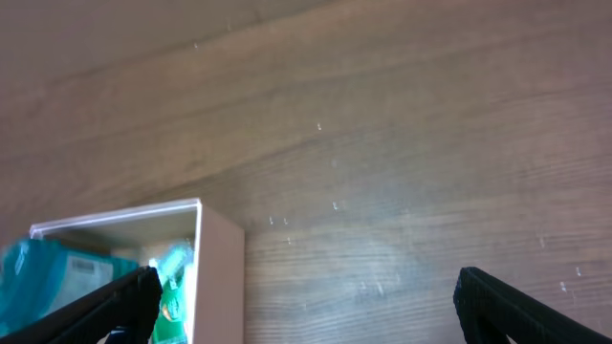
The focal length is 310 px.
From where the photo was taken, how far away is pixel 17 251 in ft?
0.867

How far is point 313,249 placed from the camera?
33.8 cm

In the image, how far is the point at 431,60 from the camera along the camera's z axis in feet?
1.347

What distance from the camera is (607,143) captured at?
31.5 centimetres

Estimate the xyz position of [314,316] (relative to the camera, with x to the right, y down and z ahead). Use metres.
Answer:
(0.011, 0.146, 0.309)

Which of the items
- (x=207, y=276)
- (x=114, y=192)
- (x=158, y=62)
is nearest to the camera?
(x=207, y=276)

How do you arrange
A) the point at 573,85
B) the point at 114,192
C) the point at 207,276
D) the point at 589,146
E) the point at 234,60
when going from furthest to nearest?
the point at 234,60 → the point at 114,192 → the point at 573,85 → the point at 589,146 → the point at 207,276

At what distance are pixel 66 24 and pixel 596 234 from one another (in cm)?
74.1

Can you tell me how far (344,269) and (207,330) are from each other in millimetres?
142

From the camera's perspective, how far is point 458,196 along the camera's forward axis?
0.327 m

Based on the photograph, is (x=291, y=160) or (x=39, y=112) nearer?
(x=291, y=160)

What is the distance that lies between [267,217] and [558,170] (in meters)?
0.314

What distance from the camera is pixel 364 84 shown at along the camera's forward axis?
1.375ft

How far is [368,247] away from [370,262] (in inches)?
0.58

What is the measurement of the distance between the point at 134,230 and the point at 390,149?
0.308 m

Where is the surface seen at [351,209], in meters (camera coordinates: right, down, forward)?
(0.054, 0.044, 0.348)

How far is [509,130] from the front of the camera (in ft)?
1.132

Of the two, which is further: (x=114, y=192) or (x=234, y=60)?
(x=234, y=60)

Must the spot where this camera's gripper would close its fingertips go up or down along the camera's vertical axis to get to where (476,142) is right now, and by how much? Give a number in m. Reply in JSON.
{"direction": "up", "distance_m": 0.066}

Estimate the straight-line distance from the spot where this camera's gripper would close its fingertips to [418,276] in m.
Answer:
0.247

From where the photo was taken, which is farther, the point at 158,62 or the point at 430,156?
the point at 158,62

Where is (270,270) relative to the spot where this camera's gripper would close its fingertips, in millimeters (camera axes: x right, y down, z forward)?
(-36, 75, 244)

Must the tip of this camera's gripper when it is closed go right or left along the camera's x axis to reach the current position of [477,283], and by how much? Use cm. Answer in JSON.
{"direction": "right", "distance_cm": 4.7}

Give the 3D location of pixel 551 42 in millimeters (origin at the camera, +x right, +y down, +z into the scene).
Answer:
(308, -159, 381)

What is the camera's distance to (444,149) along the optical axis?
353mm

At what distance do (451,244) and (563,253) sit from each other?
95mm

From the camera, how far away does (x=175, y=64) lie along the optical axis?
1.748 feet
